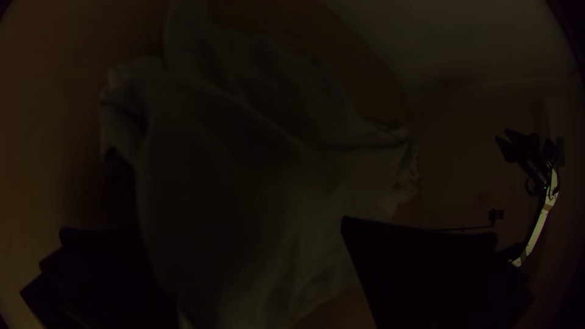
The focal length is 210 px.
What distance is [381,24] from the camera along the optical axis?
375 millimetres

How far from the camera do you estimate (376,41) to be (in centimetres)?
44.8

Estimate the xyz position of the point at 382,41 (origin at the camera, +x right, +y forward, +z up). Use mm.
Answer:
(282, 448, 341)

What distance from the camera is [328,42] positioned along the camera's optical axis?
269 millimetres

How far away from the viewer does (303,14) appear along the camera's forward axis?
0.769 ft

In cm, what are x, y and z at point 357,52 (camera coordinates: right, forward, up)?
(15.9, 36.2, 23.4)

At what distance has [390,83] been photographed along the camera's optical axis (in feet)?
1.709

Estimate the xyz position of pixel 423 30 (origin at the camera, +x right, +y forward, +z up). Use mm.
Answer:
(381, 369, 363)

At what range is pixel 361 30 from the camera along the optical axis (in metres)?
0.405

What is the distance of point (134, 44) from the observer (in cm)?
9.2

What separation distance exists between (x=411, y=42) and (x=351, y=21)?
22.6 cm

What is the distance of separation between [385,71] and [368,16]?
204 mm

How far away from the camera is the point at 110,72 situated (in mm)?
82

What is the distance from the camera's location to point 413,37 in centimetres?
41.1

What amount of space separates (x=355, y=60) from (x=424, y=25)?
28.4cm
